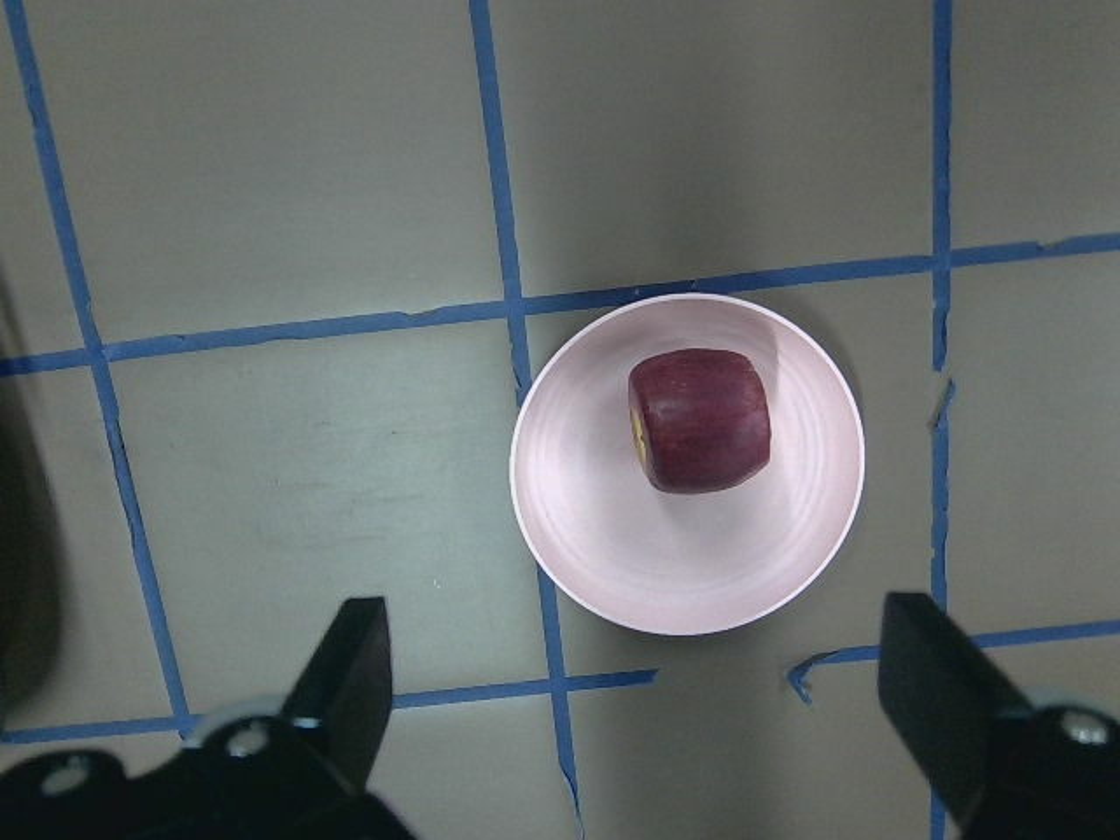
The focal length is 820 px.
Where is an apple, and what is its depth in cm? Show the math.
Pixel: (700, 420)
Edge pixels: (687, 346), (711, 491)
Apparent size = sqrt((711 - 687)^2 + (491 - 346)^2) = 147 px
True size: about 7.5 cm
Depth = focal length * true size / apparent size = 820 * 7.5 / 147 = 41.8 cm
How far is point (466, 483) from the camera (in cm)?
48.8
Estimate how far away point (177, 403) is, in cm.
47.4
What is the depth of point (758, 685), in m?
0.520
